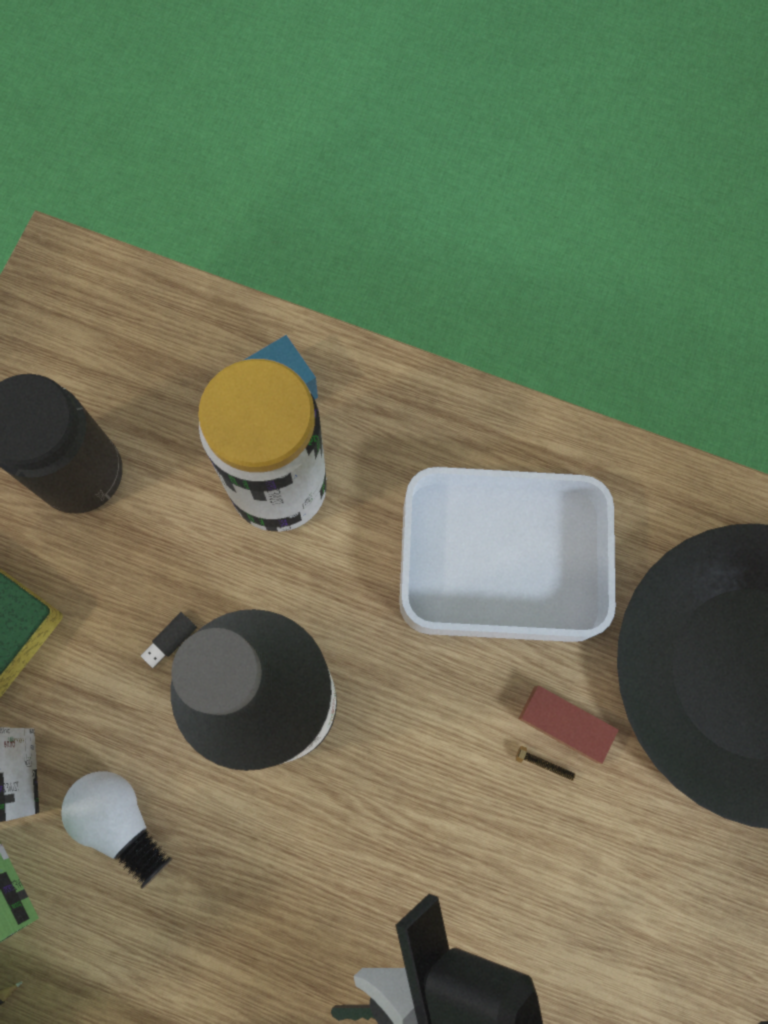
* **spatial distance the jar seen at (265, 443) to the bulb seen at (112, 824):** 256 mm
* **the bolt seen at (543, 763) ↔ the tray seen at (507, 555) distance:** 143 mm
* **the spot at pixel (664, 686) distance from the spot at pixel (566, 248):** 941 mm
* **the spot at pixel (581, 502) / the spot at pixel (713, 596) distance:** 112 mm
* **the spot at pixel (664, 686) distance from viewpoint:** 615 mm
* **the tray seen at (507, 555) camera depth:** 639 mm
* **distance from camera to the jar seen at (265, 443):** 495 mm
